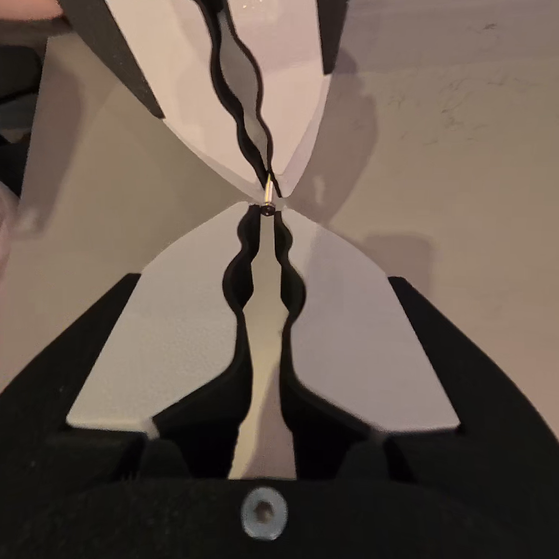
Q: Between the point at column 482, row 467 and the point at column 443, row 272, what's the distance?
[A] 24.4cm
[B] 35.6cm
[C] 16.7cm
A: [A] 24.4cm
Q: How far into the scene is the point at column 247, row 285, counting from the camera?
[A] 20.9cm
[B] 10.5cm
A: [B] 10.5cm
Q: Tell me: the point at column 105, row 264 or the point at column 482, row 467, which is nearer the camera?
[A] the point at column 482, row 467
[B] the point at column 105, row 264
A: [A] the point at column 482, row 467
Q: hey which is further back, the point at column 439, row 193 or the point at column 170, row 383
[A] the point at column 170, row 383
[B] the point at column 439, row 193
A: [B] the point at column 439, row 193
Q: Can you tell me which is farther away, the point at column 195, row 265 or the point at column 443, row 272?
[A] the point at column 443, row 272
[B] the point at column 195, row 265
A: [A] the point at column 443, row 272
